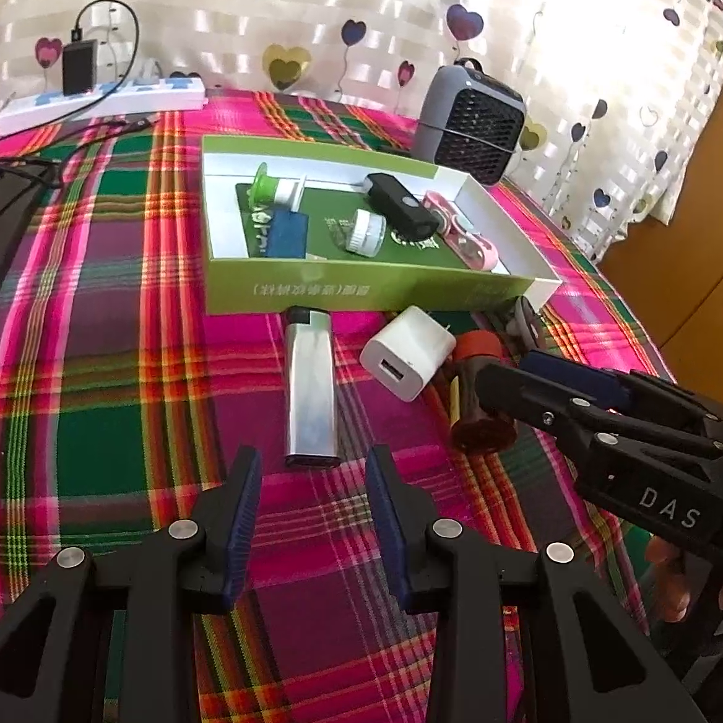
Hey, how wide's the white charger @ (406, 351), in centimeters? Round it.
3 cm.
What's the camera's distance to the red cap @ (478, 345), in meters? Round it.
0.18 m.
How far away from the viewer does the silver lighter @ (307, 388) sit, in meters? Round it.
0.16 m.
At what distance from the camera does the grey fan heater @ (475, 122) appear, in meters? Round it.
0.30 m.
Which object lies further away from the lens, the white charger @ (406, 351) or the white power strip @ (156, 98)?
The white power strip.
